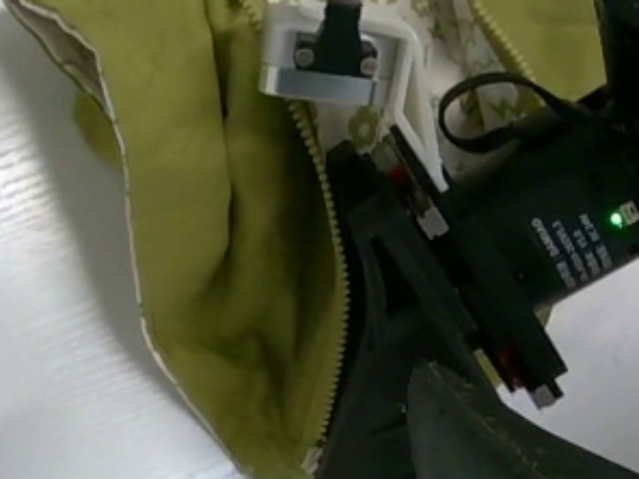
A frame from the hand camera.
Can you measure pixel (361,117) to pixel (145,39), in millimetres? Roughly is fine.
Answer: 79 mm
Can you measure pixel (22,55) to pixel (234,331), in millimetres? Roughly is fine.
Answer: 134 mm
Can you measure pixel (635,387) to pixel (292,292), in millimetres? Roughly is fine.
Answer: 224 mm
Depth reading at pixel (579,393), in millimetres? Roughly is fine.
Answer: 438 mm
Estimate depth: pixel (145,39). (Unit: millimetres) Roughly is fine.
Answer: 265 mm
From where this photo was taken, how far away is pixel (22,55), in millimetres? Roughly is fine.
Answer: 314 mm
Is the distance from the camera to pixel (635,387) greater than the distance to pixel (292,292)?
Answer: Yes
